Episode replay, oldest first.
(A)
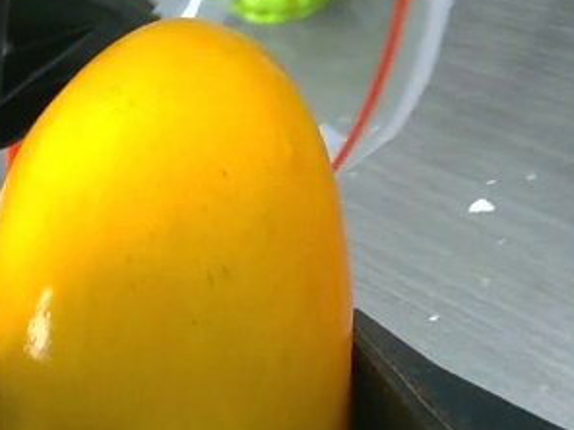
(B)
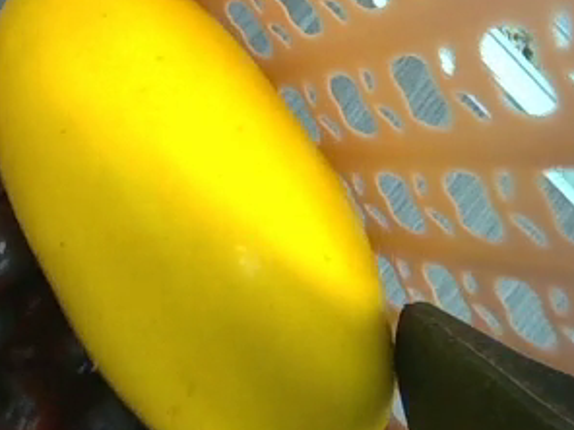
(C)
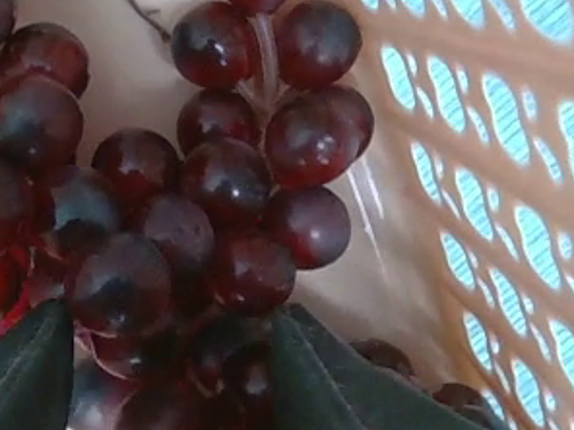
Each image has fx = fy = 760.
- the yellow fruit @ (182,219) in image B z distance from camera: 13 centimetres
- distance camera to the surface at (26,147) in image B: 13 centimetres
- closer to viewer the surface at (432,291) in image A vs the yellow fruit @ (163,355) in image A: the yellow fruit @ (163,355) in image A
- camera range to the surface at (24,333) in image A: 9 centimetres
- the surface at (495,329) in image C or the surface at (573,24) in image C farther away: the surface at (495,329) in image C
